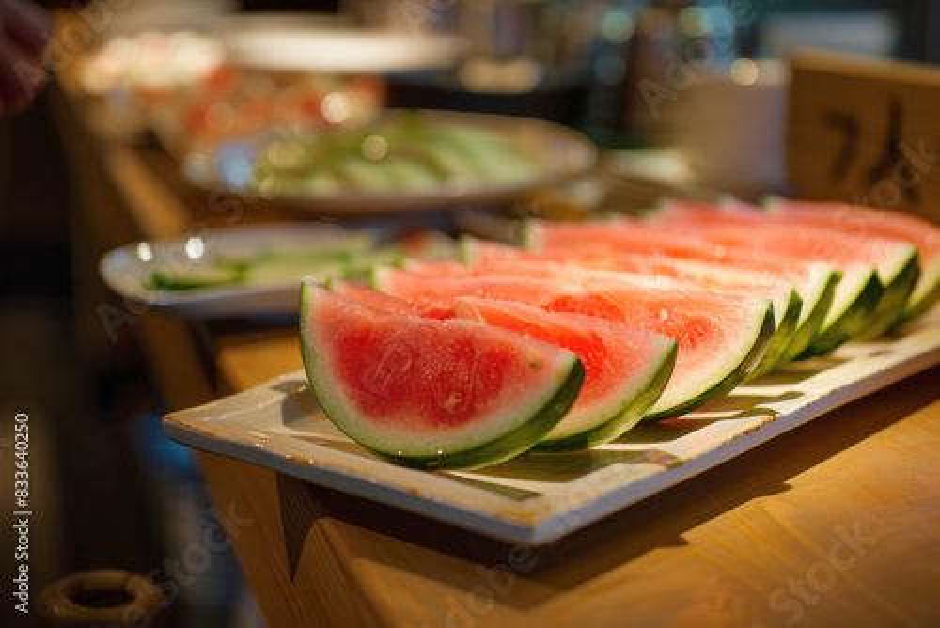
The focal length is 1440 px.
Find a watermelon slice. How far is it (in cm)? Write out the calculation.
Pixel: (666, 313)
Edge pixels: (376, 271), (764, 350)
Apparent size = sqrt((764 - 376)^2 + (350 - 271)^2) = 396 px
True size: about 16.4 cm
Distance from the camera = focal length * true size / apparent size = 1440 * 16.4 / 396 = 59.6 cm
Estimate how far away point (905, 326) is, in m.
0.720
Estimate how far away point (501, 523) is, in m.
0.493
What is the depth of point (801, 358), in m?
0.654
